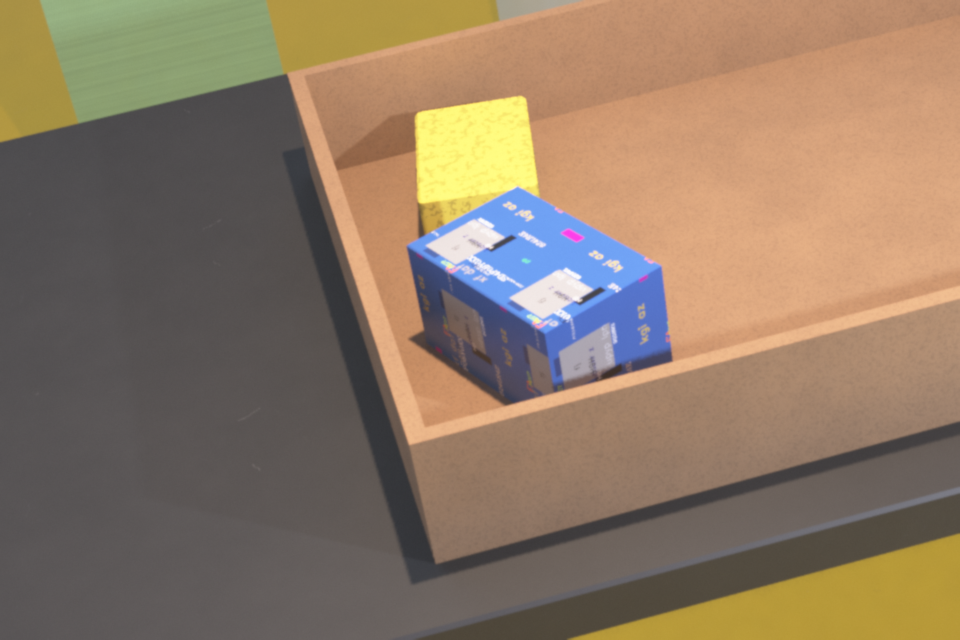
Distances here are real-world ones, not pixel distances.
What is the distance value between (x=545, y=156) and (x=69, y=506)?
39.1 centimetres

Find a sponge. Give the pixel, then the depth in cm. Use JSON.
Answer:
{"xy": [472, 157], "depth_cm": 115.4}

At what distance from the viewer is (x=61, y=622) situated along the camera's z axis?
0.936 m

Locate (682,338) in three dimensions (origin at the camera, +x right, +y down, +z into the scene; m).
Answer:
(0.110, 0.010, 1.042)

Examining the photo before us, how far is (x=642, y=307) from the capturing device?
38.85 inches

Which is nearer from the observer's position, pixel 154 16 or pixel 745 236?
pixel 745 236

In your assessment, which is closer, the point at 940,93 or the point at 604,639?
the point at 940,93

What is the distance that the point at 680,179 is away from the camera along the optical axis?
1.174 meters

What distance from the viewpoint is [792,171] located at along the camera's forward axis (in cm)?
116.2

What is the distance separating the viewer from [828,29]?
1273 mm

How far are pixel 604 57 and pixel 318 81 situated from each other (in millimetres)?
188

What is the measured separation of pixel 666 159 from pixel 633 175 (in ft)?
0.084

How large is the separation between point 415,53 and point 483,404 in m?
0.291

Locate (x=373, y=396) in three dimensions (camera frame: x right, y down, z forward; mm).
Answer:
(-58, 42, 1047)

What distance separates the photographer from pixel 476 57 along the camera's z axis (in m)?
1.225

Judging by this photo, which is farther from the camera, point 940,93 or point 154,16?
point 154,16

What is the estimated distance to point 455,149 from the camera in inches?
45.88

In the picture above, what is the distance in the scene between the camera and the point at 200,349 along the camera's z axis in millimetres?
1109
